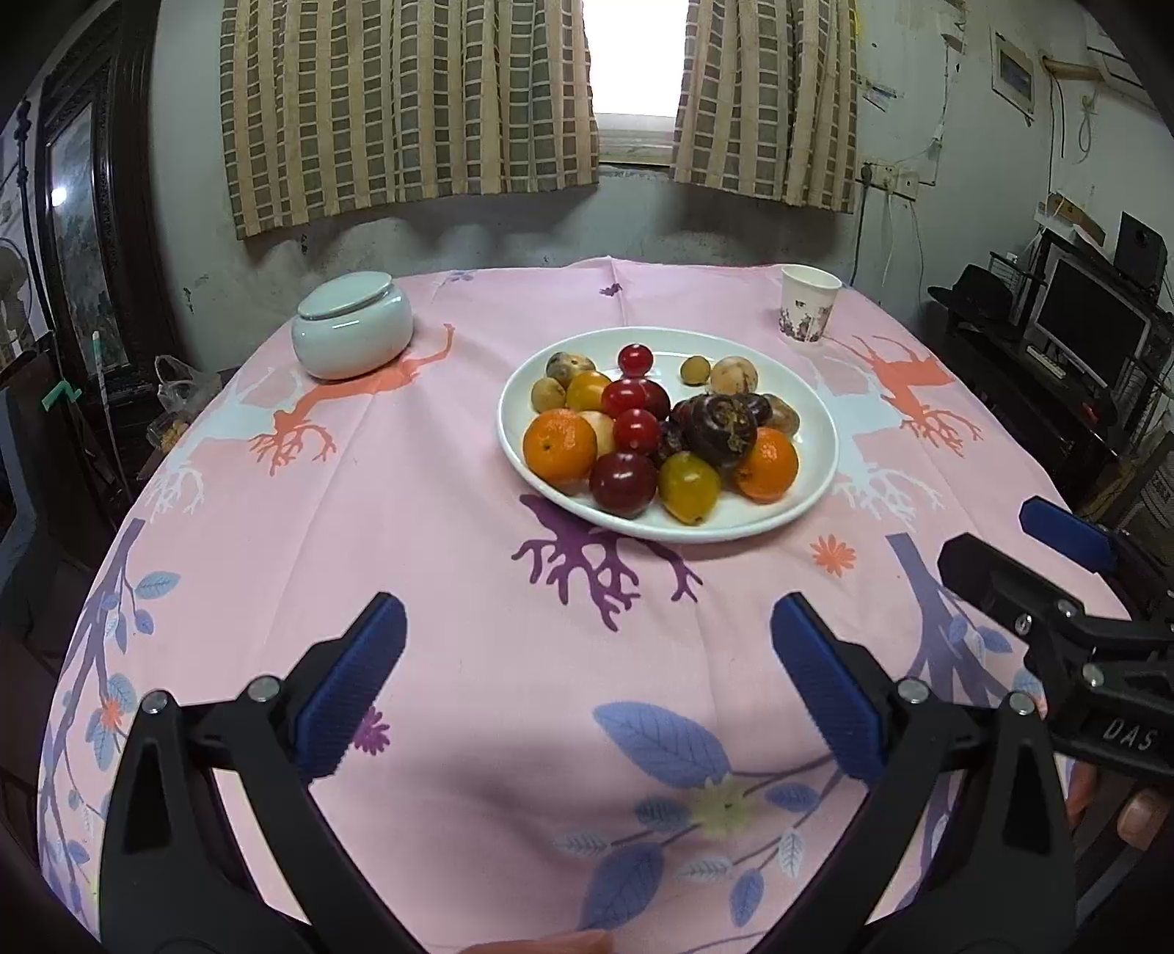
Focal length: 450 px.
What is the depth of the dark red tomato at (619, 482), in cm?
27.0
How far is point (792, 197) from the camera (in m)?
0.771
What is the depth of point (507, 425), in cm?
31.2
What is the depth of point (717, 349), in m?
0.407
